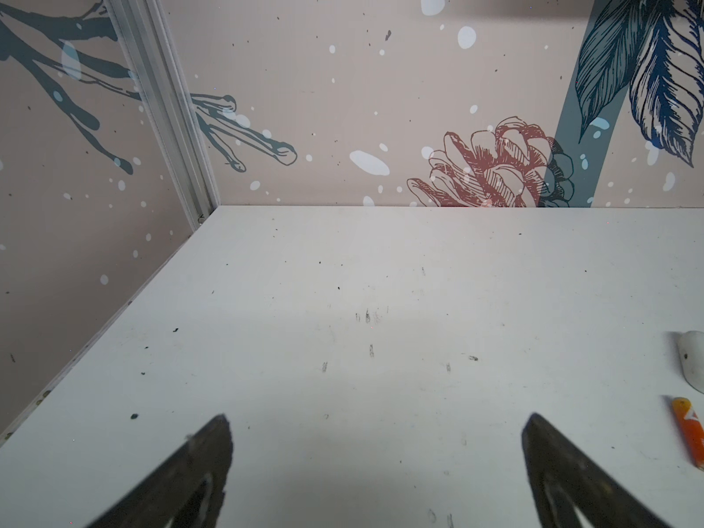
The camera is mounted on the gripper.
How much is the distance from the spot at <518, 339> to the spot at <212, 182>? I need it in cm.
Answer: The distance is about 47.9 cm.
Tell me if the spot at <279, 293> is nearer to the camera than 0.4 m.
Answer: yes
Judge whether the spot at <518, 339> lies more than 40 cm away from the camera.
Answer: no
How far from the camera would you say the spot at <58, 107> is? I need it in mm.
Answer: Estimated at 305 mm.
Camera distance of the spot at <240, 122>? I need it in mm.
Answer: 445 mm from the camera.
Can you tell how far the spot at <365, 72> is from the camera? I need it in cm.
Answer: 39.9 cm, roughly.
